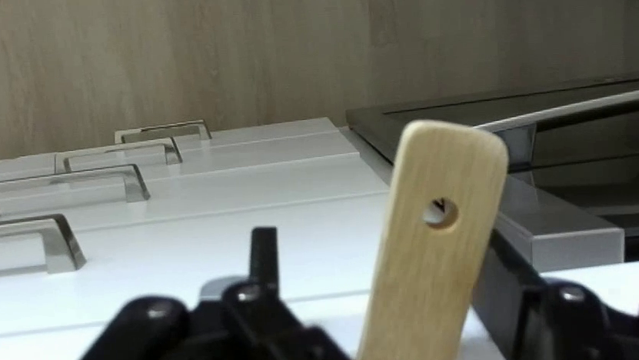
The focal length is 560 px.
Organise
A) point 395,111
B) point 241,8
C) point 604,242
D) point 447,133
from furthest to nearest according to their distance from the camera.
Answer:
point 241,8
point 395,111
point 604,242
point 447,133

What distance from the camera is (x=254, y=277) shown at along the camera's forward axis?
13.2cm

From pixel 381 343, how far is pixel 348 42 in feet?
3.224

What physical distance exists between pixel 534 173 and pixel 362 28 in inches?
29.68

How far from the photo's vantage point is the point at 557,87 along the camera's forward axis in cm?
111.9

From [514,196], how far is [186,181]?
1.062 ft

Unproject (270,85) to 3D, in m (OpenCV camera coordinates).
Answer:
(-0.096, -0.182, 1.086)

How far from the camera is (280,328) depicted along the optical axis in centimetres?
10.5

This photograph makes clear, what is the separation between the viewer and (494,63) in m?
1.104

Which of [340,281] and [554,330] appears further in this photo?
[340,281]

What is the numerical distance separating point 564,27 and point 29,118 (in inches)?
40.48

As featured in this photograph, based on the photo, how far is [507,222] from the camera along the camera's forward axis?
0.273 metres

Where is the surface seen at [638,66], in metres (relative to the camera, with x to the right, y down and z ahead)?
(0.590, -0.210, 1.120)

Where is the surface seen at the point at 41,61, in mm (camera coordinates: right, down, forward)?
(-534, -228, 1048)

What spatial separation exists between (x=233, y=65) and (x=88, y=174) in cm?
64.9

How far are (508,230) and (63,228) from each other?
0.758ft

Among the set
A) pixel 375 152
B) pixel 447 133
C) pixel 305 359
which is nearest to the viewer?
pixel 305 359

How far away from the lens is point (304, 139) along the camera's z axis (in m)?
0.724

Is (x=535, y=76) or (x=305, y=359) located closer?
(x=305, y=359)

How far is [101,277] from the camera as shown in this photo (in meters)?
0.286

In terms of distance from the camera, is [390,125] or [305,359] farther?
[390,125]

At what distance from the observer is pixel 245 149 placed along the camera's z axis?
0.692m

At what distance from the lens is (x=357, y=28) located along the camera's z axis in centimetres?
107.7
